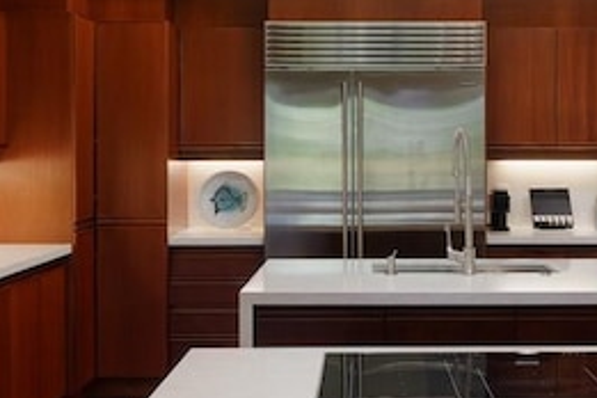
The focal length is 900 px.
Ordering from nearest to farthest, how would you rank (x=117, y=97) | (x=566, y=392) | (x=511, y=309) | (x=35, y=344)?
(x=566, y=392)
(x=511, y=309)
(x=35, y=344)
(x=117, y=97)

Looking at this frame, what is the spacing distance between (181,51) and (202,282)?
136cm

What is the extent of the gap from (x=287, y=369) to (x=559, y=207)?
386 centimetres

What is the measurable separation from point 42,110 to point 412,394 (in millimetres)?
3481

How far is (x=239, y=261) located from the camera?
5230mm

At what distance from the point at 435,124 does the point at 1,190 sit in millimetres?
2340

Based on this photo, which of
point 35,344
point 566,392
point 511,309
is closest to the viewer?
point 566,392

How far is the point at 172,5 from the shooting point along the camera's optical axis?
17.7 ft

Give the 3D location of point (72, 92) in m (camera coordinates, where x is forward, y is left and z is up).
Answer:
(4.76, 1.17, 0.56)

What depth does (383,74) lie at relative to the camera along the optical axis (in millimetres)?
5006

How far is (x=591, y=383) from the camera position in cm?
185

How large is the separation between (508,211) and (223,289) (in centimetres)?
181

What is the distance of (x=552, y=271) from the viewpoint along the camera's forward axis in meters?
3.64

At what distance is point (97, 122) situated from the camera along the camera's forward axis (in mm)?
5183

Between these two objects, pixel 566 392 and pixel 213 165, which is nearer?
pixel 566 392

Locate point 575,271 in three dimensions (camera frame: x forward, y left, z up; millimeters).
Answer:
(3614, -1128, -293)

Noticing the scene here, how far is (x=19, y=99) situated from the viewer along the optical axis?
4.80m

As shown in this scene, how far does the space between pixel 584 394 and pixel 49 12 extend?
12.4ft

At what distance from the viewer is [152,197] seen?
17.0 feet

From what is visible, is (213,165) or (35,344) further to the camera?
(213,165)

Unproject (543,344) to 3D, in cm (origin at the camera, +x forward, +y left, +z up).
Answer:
(313, -86, -51)

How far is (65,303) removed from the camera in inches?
188
